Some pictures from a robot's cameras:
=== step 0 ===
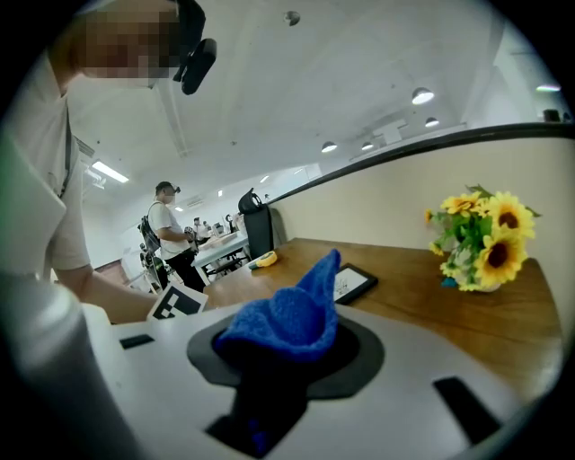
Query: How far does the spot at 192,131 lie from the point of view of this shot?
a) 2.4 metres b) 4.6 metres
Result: a) 2.4 metres
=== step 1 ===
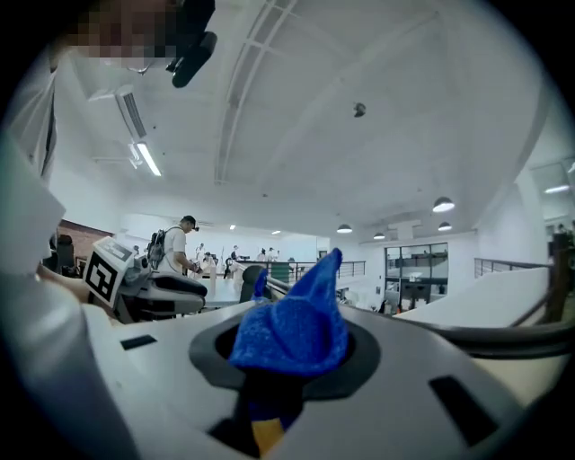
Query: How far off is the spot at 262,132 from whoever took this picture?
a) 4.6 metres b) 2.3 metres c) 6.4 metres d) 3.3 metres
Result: b) 2.3 metres
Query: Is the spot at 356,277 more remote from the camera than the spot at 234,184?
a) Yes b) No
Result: a) Yes
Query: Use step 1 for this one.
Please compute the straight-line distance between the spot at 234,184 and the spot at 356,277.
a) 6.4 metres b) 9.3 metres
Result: a) 6.4 metres
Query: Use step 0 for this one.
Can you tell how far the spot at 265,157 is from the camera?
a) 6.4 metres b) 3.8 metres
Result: b) 3.8 metres
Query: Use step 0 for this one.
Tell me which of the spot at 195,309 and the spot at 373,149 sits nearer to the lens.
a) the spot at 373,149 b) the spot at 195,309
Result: b) the spot at 195,309
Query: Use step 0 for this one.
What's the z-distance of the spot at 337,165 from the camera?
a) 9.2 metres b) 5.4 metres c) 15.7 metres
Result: b) 5.4 metres
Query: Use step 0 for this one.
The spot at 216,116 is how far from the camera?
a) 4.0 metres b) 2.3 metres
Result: b) 2.3 metres
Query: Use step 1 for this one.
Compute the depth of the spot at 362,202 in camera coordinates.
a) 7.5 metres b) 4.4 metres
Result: b) 4.4 metres
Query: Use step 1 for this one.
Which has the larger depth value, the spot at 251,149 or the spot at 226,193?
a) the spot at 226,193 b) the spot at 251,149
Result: a) the spot at 226,193
